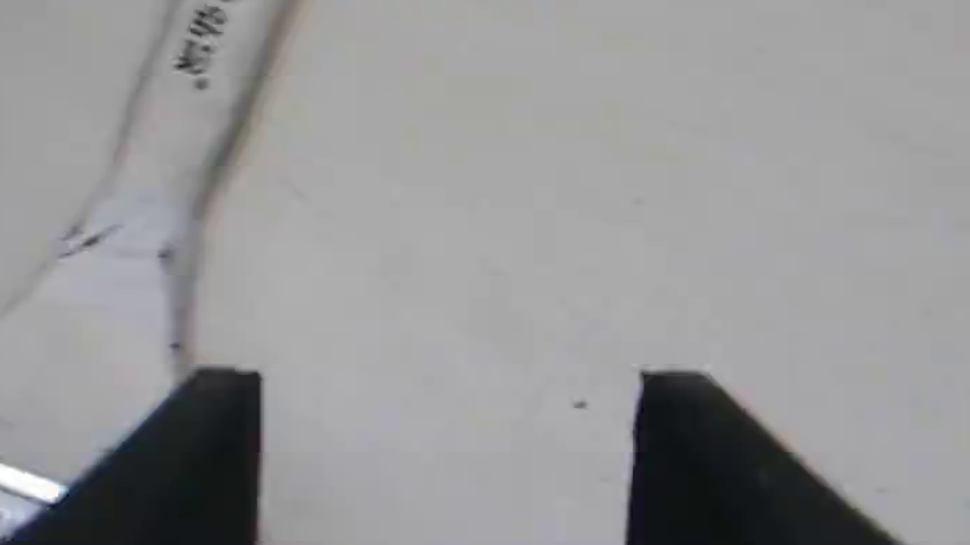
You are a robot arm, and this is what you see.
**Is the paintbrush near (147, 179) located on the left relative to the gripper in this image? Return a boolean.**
true

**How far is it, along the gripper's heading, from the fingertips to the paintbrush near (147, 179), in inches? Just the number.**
6.6

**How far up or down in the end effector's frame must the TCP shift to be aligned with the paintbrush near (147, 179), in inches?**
down 1.4

